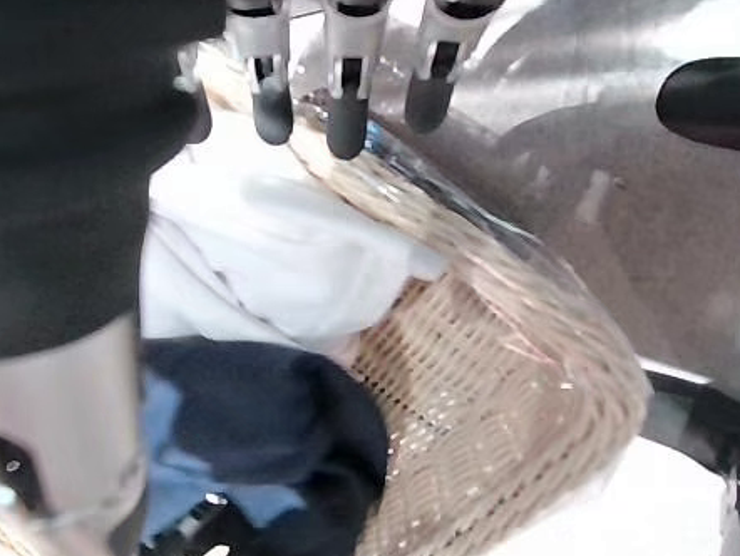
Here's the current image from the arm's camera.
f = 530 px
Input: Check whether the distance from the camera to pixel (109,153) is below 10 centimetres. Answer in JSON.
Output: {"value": true}
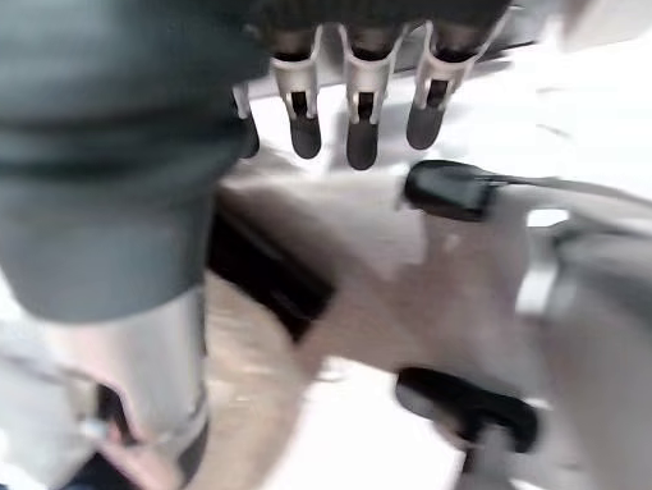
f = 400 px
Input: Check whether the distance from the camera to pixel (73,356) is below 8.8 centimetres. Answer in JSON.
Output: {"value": true}
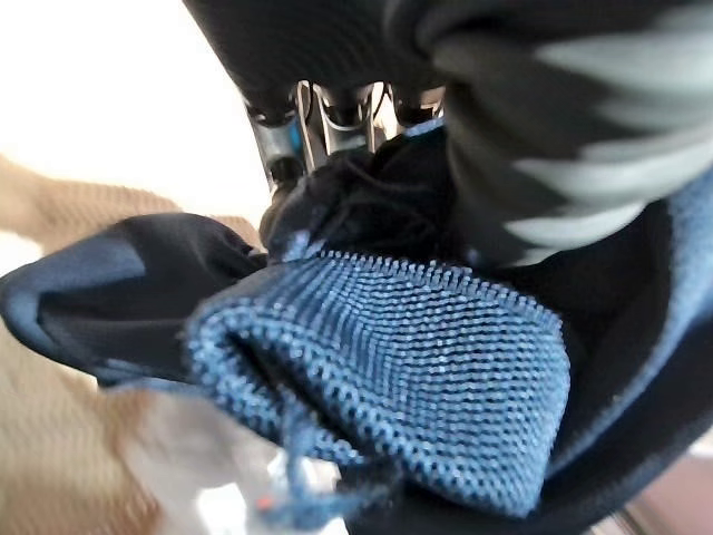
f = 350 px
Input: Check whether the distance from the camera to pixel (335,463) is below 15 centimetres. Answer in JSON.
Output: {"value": true}
